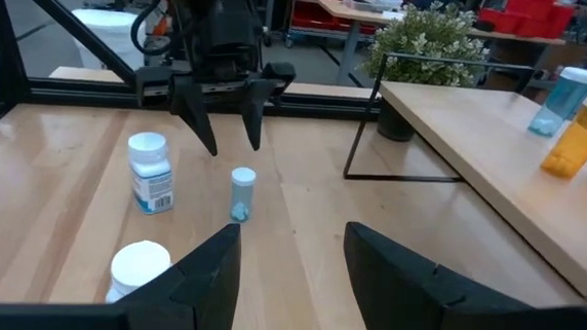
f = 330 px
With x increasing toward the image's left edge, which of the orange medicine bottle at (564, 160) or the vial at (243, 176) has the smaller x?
the orange medicine bottle
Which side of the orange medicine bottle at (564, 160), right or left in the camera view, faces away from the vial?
right
